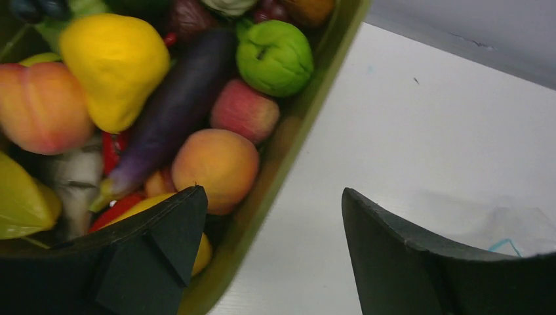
How far does the red chili at column 111, row 212 sit to either side of the jaws? Round it. Tell me briefly.
Answer: Roughly 15 cm left.
Estimate the camera's range to the red chili at column 111, row 212. Round it. Answer in a sentence.
Answer: The camera is 26 cm from the red chili at column 111, row 212.
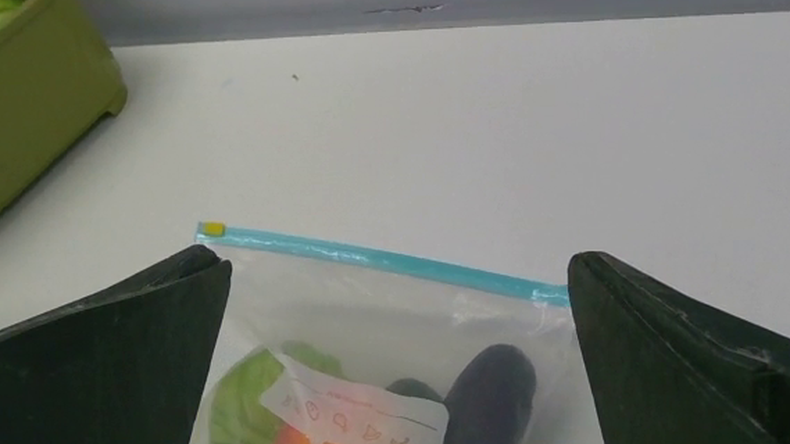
How far does the teal zipper at column 457, row 275 sit to either side of the jaws? Round it. Tell me briefly.
Answer: Roughly 4 cm right.
Estimate the camera's range to the teal zipper at column 457, row 275. Round it. Answer in a sentence.
Answer: The camera is 48 cm from the teal zipper at column 457, row 275.
